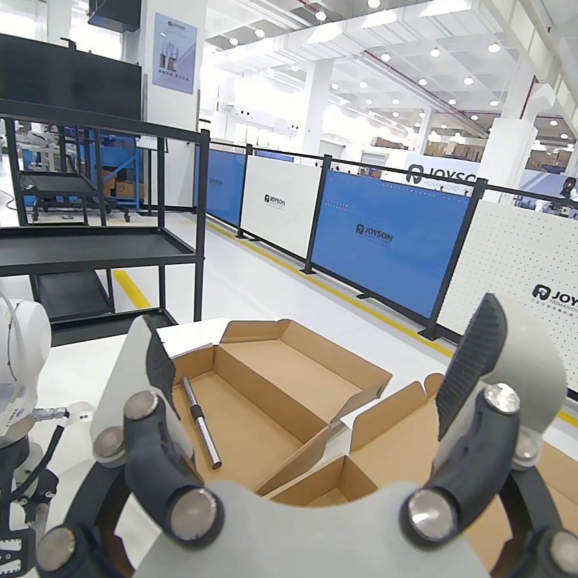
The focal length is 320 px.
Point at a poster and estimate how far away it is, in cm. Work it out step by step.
Location: (176, 39)
Edge pixels: (173, 89), (176, 20)
Size in pixels = sqrt((176 - 173)**2 + (89 - 20)**2) = 69 px
Physical size ~ 54.6 cm
Depth = focal length * physical size / size in pixels = 320 * 54.6 / 69 = 253.2 cm
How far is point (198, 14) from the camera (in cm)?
251.1
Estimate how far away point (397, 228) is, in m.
2.204
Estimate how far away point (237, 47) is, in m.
5.330
